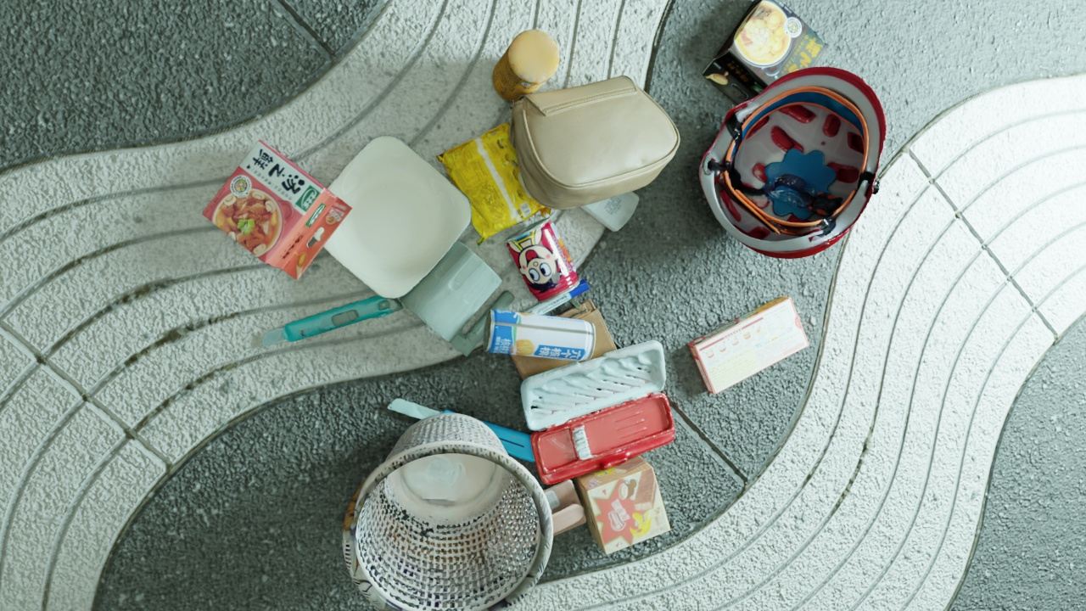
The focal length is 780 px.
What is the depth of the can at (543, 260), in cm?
99.4
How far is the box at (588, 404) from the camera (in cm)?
102.9
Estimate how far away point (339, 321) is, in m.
0.97
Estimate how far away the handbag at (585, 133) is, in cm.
95.7
